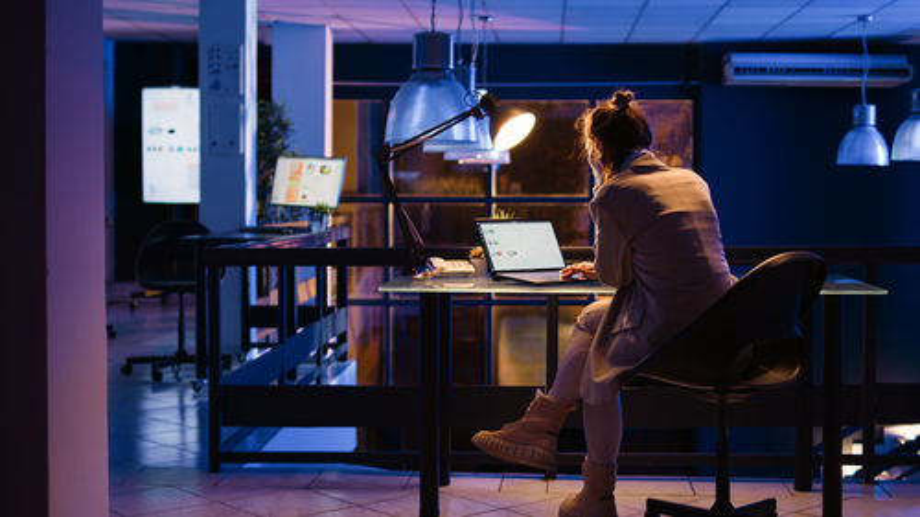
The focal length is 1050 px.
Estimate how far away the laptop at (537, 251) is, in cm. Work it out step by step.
Endpoints: (476, 221), (585, 279)
Actual size ≈ 44.7 cm
Size in the image = √((585 − 476)² + (279 − 221)²) = 123 px
Depth = focal length × actual size / size in the image = 1050 × 44.7 / 123 = 381.6 cm
